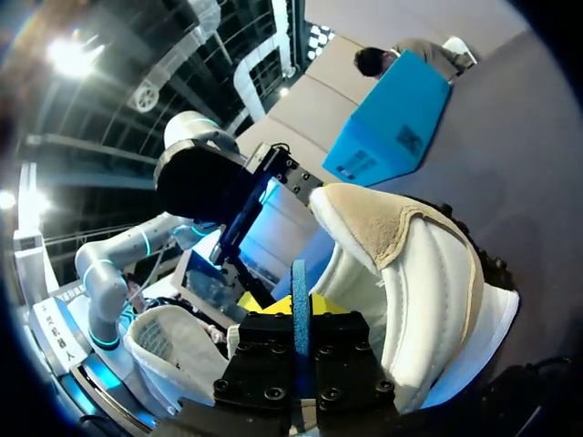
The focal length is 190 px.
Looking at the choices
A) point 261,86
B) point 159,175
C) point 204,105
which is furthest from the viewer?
point 261,86

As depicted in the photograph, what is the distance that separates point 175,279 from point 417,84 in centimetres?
316.6

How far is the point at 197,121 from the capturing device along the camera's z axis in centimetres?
22.6

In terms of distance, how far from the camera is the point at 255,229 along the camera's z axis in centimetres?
209.0

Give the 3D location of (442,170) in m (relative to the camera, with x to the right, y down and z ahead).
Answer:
(0.184, -0.071, 0.202)

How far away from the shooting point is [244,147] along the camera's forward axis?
186.3 centimetres

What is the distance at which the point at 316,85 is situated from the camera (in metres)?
2.011

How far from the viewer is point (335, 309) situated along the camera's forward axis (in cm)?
9.6

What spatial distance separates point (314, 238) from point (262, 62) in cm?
530.2

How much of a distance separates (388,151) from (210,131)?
273 mm

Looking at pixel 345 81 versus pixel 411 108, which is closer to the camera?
pixel 411 108

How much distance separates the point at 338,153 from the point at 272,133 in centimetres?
183.4

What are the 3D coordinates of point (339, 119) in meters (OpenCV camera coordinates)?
(0.424, -1.271, 2.069)

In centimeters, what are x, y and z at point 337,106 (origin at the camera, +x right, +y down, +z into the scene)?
(41.0, -145.8, 205.0)

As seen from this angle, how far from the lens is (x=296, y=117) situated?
2057 mm

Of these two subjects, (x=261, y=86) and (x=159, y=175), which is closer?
(x=159, y=175)

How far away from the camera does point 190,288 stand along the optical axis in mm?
2257

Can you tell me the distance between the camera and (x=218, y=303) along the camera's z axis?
2.290 metres

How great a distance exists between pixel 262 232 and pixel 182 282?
4.981 ft

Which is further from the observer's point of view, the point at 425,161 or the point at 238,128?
the point at 238,128

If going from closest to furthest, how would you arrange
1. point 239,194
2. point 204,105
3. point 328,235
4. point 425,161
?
1. point 239,194
2. point 425,161
3. point 328,235
4. point 204,105

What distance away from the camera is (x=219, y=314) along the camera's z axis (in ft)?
7.585

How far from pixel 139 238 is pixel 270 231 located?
1.613 m
